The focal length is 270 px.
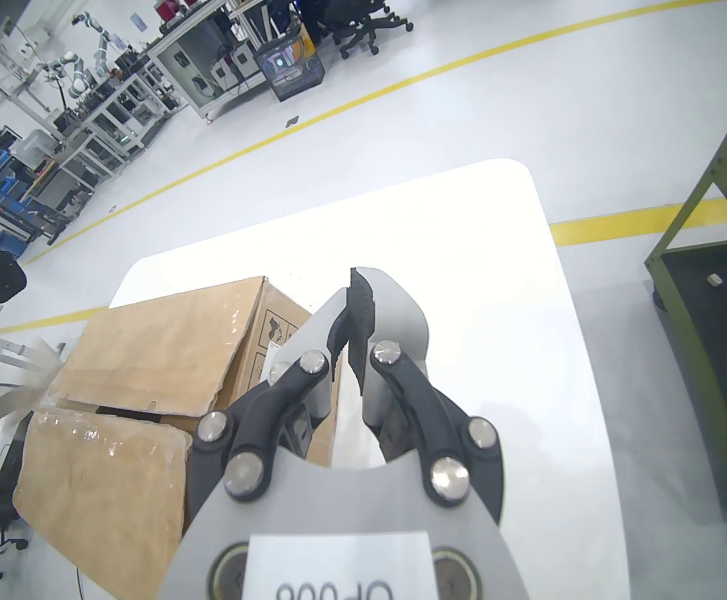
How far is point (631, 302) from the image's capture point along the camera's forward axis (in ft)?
2.362

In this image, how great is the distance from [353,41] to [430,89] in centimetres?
127.6

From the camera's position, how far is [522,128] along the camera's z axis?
119.5cm

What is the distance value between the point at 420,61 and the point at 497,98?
86.5 centimetres

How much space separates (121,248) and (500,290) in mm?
3202

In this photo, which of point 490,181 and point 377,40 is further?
point 377,40

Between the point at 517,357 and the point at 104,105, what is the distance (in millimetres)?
5197

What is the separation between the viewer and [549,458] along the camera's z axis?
8.61 inches

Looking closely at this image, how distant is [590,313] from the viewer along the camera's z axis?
75.3 centimetres

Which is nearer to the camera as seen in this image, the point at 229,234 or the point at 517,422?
the point at 517,422

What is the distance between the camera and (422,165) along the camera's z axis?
134.2cm

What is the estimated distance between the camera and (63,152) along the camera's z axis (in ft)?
10.859

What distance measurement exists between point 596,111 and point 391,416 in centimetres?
164.1

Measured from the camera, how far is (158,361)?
0.802ft

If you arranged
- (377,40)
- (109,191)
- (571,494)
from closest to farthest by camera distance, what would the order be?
1. (571,494)
2. (377,40)
3. (109,191)

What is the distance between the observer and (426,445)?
0.061m

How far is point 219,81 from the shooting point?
2.817 m

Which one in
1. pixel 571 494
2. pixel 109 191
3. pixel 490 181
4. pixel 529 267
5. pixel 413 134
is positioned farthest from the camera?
pixel 109 191

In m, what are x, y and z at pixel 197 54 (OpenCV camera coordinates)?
(-1.660, -2.476, 2.726)

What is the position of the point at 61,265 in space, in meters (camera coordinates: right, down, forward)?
(-3.523, -0.268, 3.080)

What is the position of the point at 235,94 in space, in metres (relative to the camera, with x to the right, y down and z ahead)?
(-1.281, -2.099, 2.872)

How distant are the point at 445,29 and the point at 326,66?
1.119 m
